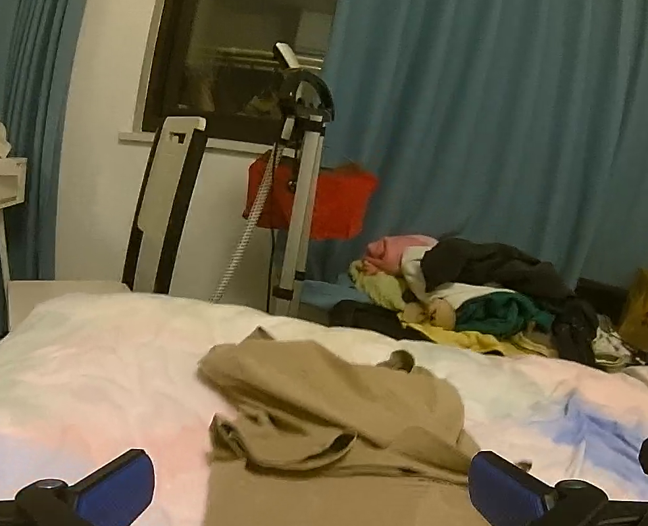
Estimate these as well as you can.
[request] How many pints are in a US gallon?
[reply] There are eight pints in a US gallon.
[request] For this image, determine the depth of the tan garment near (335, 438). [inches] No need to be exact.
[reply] 15
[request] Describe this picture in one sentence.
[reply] A tan garment lies on a pale, multicoloured bedspread, with a pile of clothes, a red bag-like item and blue curtains behind it.
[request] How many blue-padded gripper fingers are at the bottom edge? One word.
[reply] Two
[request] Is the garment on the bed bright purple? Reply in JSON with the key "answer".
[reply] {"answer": "no"}
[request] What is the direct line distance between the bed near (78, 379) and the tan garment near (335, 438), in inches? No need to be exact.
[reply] 10
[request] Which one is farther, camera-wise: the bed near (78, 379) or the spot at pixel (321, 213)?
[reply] spot at pixel (321, 213)
